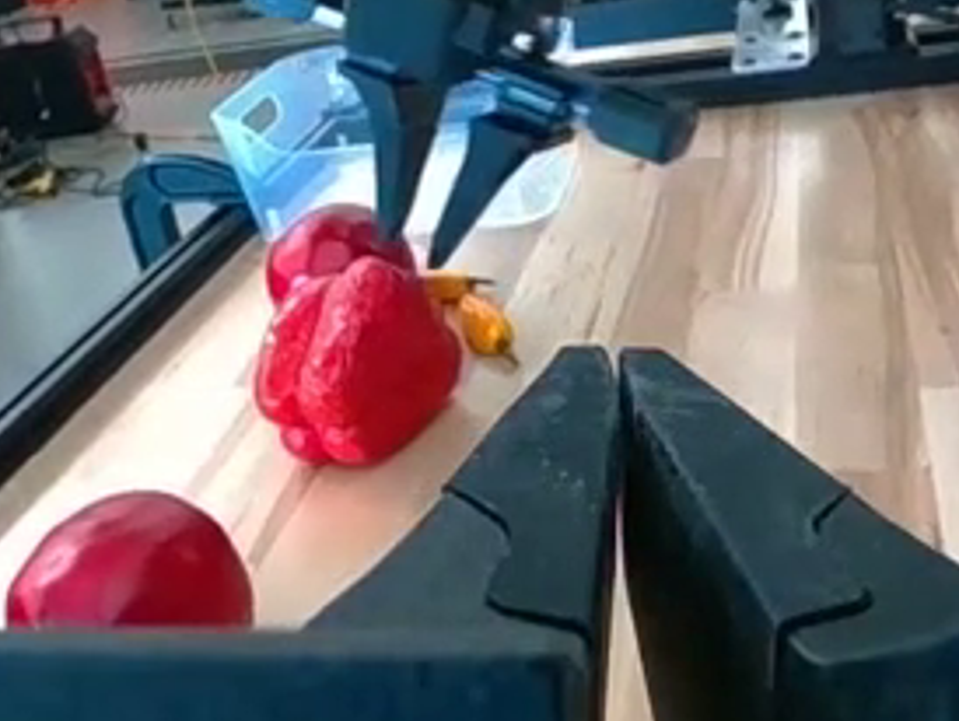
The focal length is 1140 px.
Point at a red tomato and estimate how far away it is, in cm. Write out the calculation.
Position in the image: (134, 568)
Edges: (28, 560), (238, 557)
Size in pixels = √((238 − 28)² + (560 − 557)²) = 210 px
Physical size ≈ 5.7 cm
Distance = focal length × physical size ÷ size in pixels = 1140 × 5.7 ÷ 210 = 30.9 cm
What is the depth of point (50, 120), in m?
4.219
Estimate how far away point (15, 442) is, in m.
0.483
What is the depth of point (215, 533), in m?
0.333
